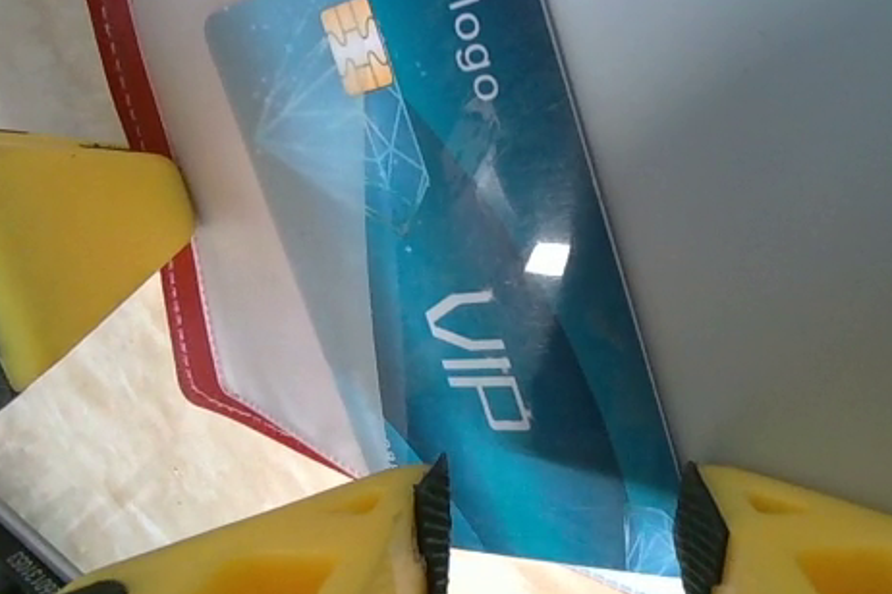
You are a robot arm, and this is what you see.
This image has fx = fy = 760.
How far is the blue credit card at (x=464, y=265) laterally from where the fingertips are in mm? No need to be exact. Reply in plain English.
That's 13 mm to the left.
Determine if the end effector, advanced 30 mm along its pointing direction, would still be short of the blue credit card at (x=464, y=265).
no
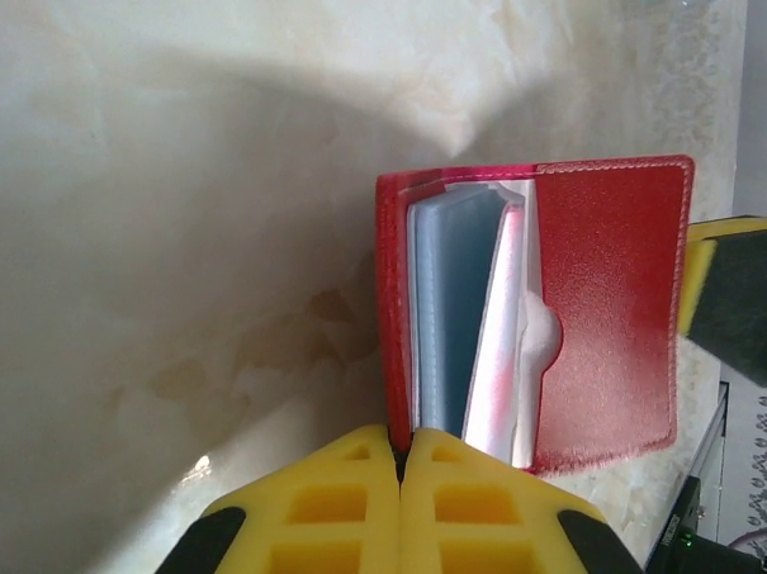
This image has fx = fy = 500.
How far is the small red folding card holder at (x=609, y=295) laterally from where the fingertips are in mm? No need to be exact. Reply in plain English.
That's 63 mm to the right.
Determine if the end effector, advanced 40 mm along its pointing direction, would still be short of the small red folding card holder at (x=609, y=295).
yes
